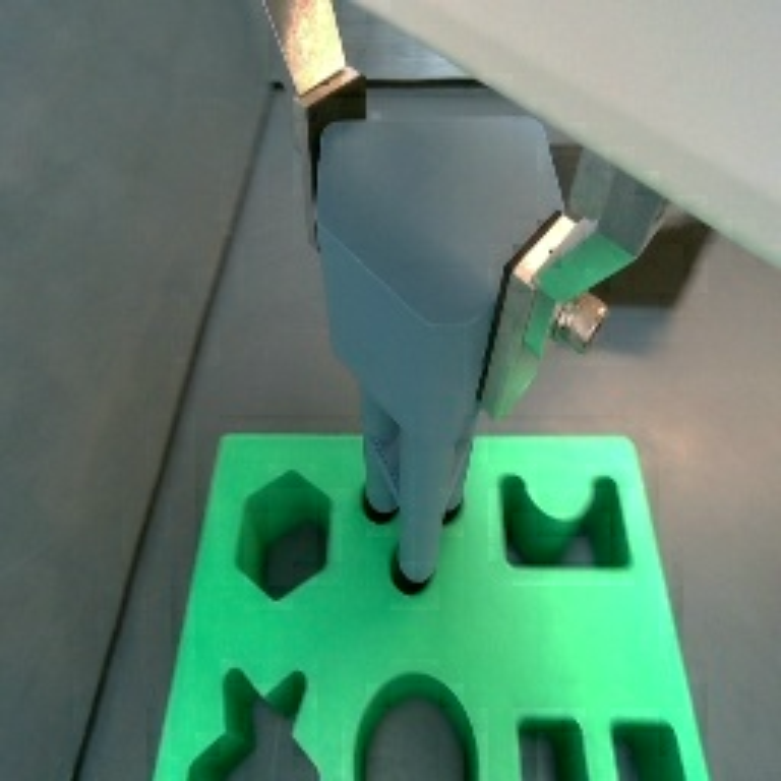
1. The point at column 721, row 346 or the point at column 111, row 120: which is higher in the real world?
The point at column 111, row 120.
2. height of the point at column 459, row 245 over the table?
186 millimetres.
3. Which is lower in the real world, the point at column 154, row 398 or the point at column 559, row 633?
The point at column 154, row 398.
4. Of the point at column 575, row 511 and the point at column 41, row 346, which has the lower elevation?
The point at column 575, row 511.
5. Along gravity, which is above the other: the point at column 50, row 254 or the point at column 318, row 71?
The point at column 318, row 71.
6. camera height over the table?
277 millimetres.
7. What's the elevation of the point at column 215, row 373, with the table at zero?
0 millimetres.
